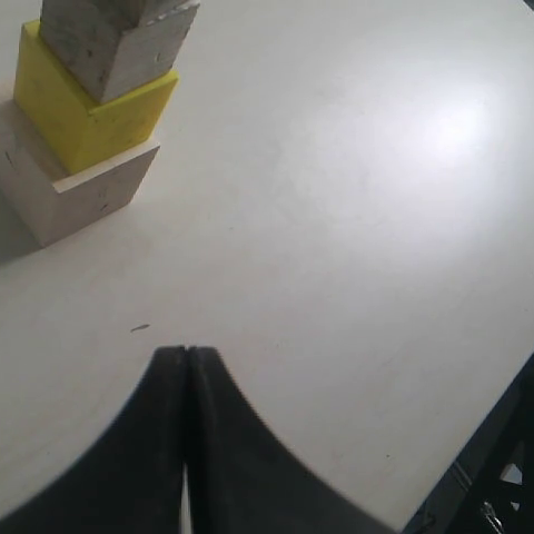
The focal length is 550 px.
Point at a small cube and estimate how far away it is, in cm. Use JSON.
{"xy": [56, 203], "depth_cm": 32.3}
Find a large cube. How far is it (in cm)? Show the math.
Location: (85, 132)
Endpoints: (16, 82), (150, 132)
Apparent size = √((150 − 16)² + (132 − 82)²) = 143 px
True size ≈ 8.1 cm
Distance from the camera = focal length × true size ÷ apparent size = 550 × 8.1 ÷ 143 = 31.2 cm
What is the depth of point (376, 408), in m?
0.413
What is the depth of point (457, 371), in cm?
45.5
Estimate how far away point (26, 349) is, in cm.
34.6
